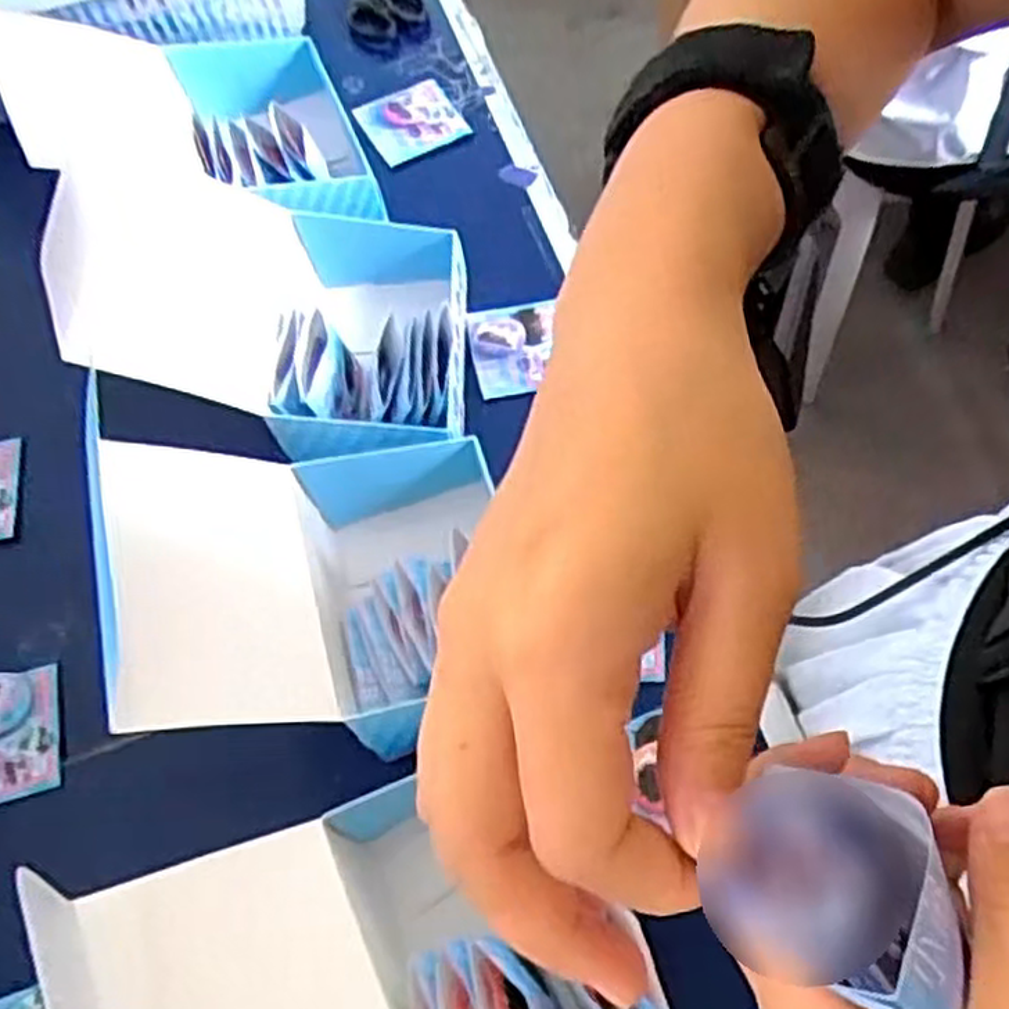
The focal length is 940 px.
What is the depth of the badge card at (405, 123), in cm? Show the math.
Edges: (368, 140), (454, 104)
Real span ≈ 6.9 cm
Apparent span = √((454 - 368)² + (140 - 104)²) = 93 px
Distance from the camera = focal length × real span / apparent span = 940 × 6.9 / 93 = 69.7 cm
